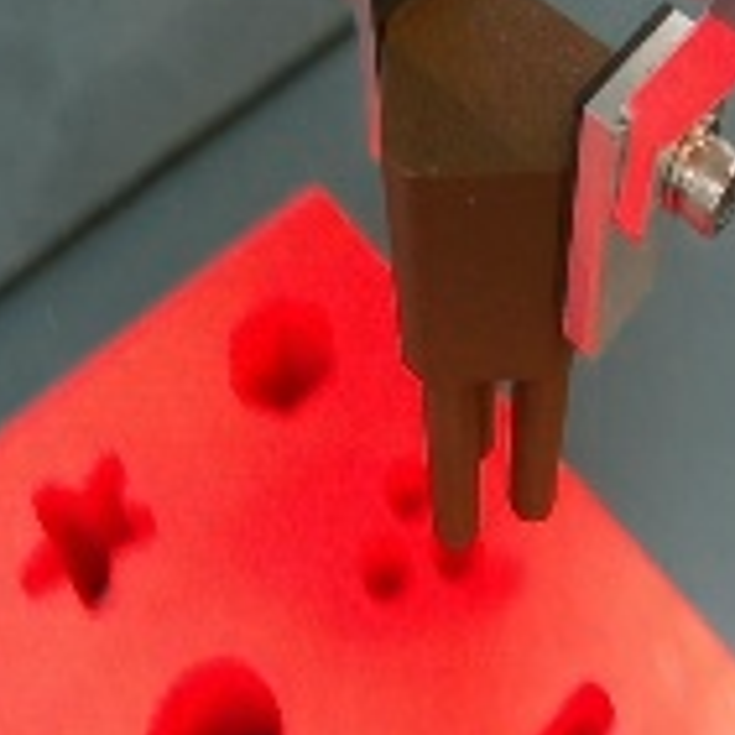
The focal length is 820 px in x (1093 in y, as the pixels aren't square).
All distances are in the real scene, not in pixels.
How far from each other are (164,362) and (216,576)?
0.205 feet

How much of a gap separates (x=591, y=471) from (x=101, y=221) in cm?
23.0

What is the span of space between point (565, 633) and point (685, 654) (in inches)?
1.26

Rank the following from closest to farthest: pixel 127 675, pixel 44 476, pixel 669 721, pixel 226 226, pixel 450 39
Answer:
pixel 450 39, pixel 669 721, pixel 127 675, pixel 44 476, pixel 226 226

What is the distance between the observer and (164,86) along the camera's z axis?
380mm

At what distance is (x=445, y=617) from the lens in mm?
220

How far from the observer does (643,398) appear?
304mm

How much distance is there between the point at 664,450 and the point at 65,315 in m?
0.246

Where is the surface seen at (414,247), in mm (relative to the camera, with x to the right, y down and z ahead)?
(8, -14, 130)

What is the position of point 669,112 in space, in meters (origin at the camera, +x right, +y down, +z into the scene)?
(0.039, -0.025, 0.101)

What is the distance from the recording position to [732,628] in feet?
0.848

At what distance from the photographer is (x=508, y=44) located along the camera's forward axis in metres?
0.128

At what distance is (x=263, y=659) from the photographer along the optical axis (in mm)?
221

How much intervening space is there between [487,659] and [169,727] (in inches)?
3.40

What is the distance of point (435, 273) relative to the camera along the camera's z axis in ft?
0.437

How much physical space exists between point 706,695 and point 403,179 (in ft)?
0.473

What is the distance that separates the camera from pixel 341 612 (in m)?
0.225

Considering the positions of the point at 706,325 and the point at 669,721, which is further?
the point at 706,325

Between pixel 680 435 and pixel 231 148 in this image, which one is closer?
pixel 680 435

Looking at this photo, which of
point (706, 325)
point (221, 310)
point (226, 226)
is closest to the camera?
point (221, 310)

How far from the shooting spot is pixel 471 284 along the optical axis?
0.134 metres

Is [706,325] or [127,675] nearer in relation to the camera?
[127,675]

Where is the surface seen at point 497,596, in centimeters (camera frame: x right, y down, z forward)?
(3.6, 4.7, 22.2)
